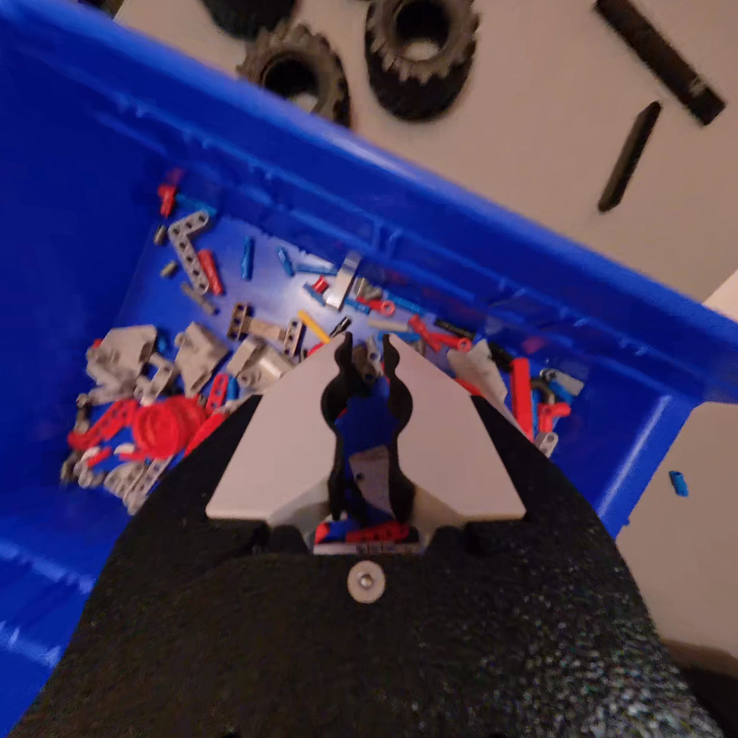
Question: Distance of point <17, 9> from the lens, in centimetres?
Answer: 8.1

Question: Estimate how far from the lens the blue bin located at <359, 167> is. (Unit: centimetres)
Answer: 8.2

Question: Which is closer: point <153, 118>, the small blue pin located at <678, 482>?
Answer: point <153, 118>

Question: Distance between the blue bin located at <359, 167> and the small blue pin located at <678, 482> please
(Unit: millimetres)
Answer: 243

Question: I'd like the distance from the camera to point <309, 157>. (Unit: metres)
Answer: 0.087

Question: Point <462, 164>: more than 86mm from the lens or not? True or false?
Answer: true

